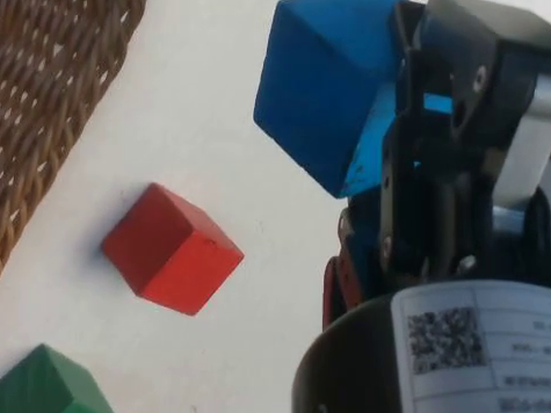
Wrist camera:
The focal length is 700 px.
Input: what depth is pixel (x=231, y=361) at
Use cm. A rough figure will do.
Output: 56 centimetres from the camera.
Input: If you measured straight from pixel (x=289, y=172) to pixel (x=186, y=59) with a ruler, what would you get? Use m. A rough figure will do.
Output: 0.13 metres
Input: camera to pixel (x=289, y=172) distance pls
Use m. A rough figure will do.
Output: About 0.47 metres.
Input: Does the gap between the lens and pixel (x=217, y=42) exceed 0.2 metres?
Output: yes
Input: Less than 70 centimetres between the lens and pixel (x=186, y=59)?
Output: yes
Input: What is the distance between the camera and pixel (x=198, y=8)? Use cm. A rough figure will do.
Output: The camera is 36 centimetres from pixel (x=198, y=8).
